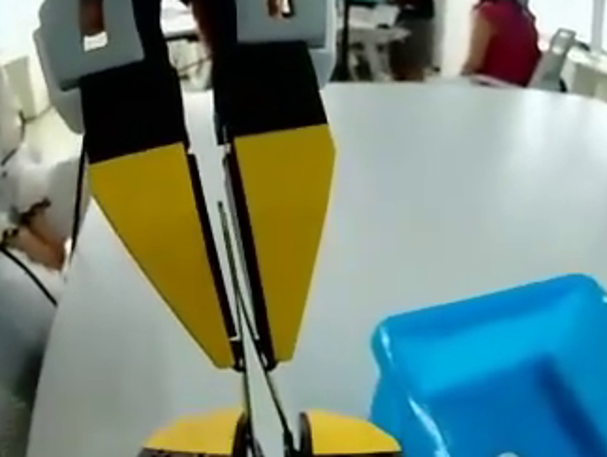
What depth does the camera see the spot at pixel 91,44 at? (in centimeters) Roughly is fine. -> 8 centimeters
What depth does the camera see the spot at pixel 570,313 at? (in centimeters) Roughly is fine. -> 16 centimeters
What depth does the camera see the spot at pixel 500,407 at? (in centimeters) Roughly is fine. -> 16 centimeters
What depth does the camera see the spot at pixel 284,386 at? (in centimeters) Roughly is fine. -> 17 centimeters
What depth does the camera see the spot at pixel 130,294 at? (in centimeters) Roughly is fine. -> 22 centimeters
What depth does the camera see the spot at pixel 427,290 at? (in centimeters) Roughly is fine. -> 23 centimeters
